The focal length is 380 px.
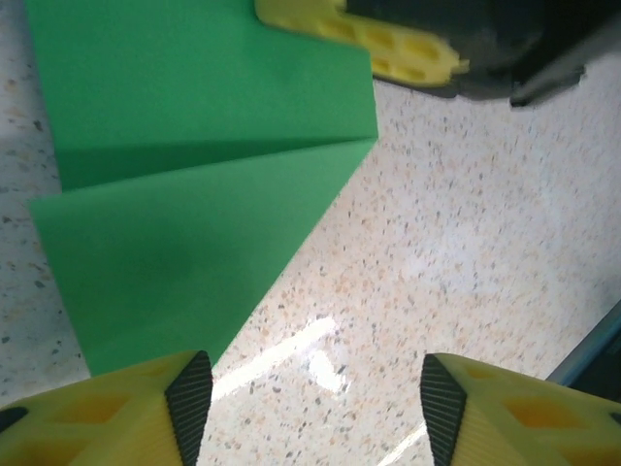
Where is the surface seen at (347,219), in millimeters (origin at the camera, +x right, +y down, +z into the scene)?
(18, -6, 187)

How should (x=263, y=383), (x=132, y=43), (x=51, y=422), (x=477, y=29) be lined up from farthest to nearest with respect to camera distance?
(x=263, y=383) > (x=132, y=43) > (x=477, y=29) > (x=51, y=422)

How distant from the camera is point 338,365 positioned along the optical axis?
181 mm

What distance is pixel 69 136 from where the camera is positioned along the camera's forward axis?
0.398ft

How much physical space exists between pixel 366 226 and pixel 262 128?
0.086 metres

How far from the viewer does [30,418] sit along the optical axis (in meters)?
0.060

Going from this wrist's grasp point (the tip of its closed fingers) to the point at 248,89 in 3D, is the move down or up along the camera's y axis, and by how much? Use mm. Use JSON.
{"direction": "up", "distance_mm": 81}

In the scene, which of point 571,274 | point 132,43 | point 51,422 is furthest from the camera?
point 571,274

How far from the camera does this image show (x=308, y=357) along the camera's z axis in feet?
0.567

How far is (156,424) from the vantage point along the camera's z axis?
67 mm

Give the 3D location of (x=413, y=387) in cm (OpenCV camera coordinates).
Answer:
(5.6, 8.4, 20.4)

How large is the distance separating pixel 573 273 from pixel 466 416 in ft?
0.917

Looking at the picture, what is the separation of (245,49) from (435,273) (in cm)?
15.5

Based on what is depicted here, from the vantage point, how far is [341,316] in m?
0.183

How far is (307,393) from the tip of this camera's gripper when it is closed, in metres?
0.088

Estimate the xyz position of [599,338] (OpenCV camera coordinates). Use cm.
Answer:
(23.5, 8.6, 30.4)

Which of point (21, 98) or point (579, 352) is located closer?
point (21, 98)

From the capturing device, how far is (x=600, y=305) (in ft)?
1.009

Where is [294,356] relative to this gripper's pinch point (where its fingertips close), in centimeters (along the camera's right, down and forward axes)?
(-0.8, 2.2, 7.6)

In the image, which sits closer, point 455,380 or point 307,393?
point 455,380

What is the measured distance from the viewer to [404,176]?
0.676 ft

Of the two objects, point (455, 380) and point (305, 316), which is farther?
point (305, 316)

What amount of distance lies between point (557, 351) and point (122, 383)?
0.992 feet

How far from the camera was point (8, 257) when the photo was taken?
12.1cm

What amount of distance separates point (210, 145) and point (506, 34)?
8.8 centimetres

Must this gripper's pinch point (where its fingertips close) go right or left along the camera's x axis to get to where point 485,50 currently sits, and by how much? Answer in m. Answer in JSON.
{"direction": "right", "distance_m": 0.042}

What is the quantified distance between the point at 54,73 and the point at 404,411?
8.35 inches
